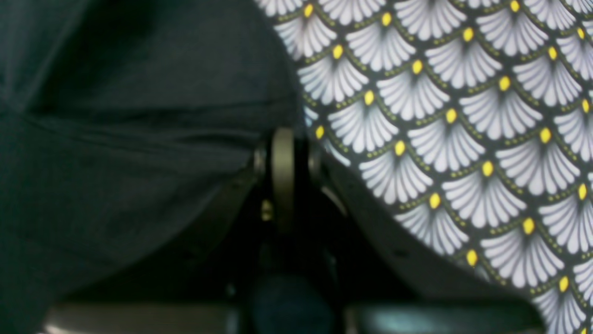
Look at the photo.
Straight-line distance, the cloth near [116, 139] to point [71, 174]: 2.8 centimeters.
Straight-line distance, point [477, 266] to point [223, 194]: 11.1 centimeters.
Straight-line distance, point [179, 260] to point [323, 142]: 8.1 centimeters.
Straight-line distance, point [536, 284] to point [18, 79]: 27.2 centimeters.
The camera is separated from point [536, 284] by 10.7 centimeters.
